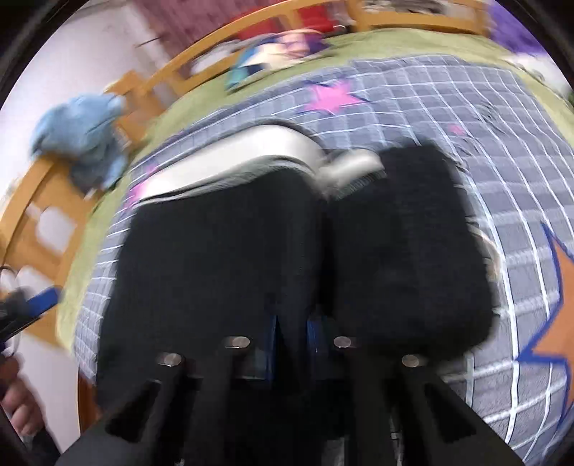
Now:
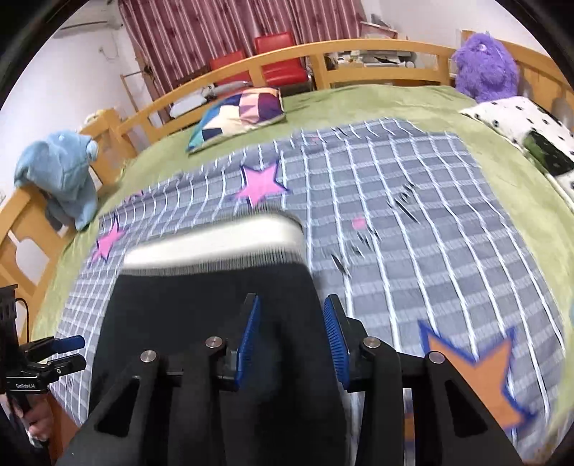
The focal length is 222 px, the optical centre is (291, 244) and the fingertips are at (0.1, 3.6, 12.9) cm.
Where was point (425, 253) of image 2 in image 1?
[523, 163]
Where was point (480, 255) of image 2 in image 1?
[562, 173]
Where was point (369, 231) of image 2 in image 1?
[470, 137]
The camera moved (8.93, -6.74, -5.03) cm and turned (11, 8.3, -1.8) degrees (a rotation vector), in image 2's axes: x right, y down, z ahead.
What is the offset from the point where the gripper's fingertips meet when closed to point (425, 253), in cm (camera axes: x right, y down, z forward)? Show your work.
In image 1: (523, 163)
Lens distortion: too large to triangulate
Depth by eye ≈ 23.5 cm
Right of the camera ≈ 16.4 cm
Down from the camera ≈ 1.2 cm
Offset = (right, down, depth) − fingertips = (16.4, 1.2, 23.5) − (0.1, 3.6, 12.9) = (16.3, -2.4, 10.6) cm
Between the fingers? no
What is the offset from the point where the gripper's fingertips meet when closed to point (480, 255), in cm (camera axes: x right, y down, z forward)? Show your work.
In image 1: (562, 173)
Lens distortion: too large to triangulate
Depth by eye ≈ 20.4 cm
Right of the camera ≈ 23.9 cm
Down from the camera ≈ 1.4 cm
Offset = (right, down, depth) − fingertips = (23.9, 1.4, 20.4) − (0.1, 3.6, 12.9) = (23.8, -2.2, 7.5) cm
Between the fingers? no
